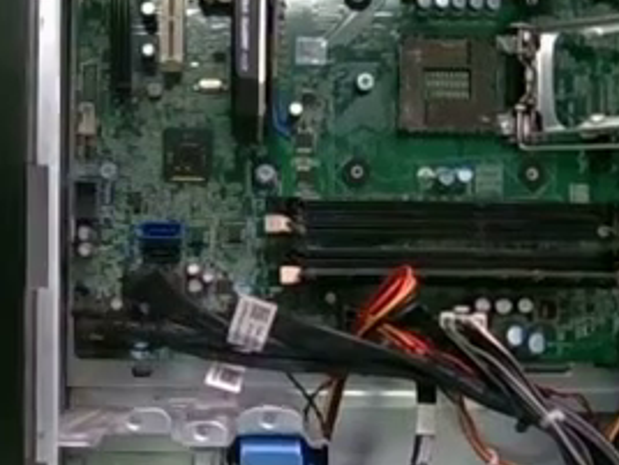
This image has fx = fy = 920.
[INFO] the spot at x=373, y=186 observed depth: 16 inches.
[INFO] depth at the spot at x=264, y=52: 13 inches.
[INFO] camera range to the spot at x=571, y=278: 15 inches.
